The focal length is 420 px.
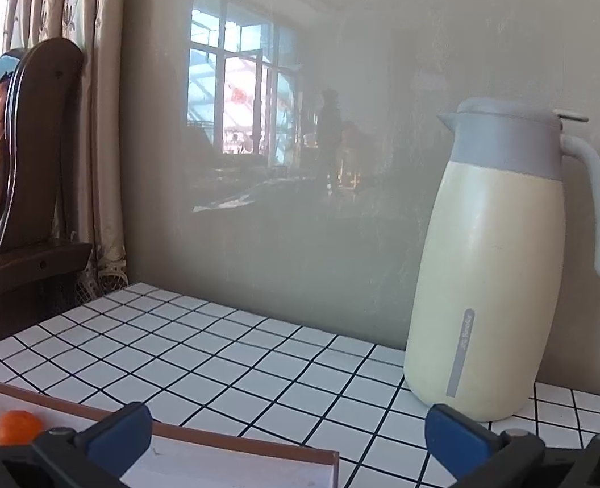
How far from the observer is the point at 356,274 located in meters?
0.526

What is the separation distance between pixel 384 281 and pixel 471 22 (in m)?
0.332

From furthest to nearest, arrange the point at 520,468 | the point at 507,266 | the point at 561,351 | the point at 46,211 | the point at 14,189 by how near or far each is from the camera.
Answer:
1. the point at 46,211
2. the point at 14,189
3. the point at 561,351
4. the point at 507,266
5. the point at 520,468

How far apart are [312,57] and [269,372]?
0.380 metres

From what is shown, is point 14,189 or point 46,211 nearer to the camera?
point 14,189

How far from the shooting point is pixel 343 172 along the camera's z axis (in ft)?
1.683

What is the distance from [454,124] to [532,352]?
213mm

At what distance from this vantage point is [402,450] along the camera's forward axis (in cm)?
30.4

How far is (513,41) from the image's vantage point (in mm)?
394

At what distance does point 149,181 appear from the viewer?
65.5 cm

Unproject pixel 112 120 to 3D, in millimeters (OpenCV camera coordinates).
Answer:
(-299, -210, 626)

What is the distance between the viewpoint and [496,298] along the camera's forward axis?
314mm

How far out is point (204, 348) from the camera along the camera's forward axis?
1.482 ft

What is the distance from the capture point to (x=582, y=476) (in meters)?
0.059

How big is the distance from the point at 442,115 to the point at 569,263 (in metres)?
0.217

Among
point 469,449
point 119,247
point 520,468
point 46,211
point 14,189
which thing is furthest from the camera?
point 119,247

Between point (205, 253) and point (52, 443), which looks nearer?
point (52, 443)

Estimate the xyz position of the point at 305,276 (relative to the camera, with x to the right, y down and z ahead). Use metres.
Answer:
(0.008, 0.042, 0.558)

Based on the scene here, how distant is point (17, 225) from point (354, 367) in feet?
1.728

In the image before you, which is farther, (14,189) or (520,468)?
(14,189)

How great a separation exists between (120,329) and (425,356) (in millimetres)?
358

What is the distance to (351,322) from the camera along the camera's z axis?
536mm

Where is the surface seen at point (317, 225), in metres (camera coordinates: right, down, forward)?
(0.023, -0.024, 0.539)
